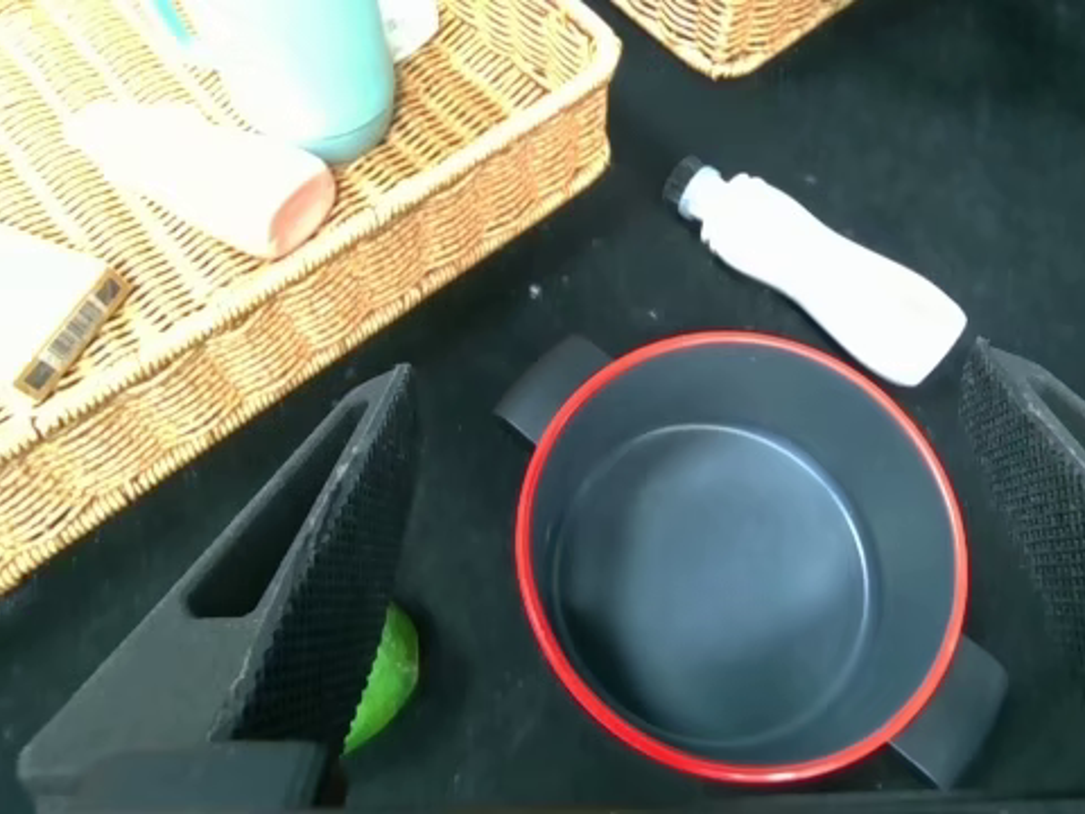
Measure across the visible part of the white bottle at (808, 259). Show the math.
True size ≈ 15.0 cm
Edges: (680, 165), (943, 357)
Apparent size = √((943 − 680)² + (357 − 165)²) = 326 px
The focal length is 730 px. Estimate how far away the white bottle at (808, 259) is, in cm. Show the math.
Depth = focal length × true size ÷ apparent size = 730 × 15.0 ÷ 326 = 33.6 cm
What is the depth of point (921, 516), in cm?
25.6
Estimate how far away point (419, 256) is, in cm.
31.7
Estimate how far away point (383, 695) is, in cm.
23.3
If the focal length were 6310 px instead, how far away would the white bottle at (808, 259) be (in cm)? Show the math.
Depth = focal length × true size ÷ apparent size = 6310 × 15.0 ÷ 326 = 290.3 cm
